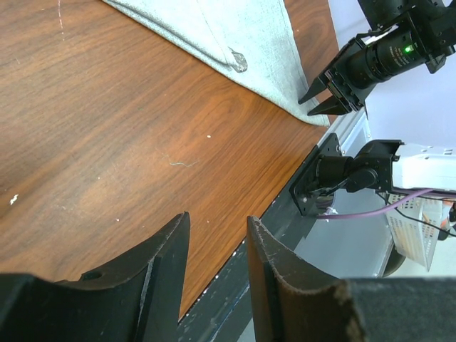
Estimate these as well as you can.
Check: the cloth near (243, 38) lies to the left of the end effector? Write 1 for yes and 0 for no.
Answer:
0
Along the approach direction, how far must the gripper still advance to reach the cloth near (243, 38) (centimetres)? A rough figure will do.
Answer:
33 centimetres
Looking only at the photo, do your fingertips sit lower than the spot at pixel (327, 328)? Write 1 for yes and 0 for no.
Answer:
0
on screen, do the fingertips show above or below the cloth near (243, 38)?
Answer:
below
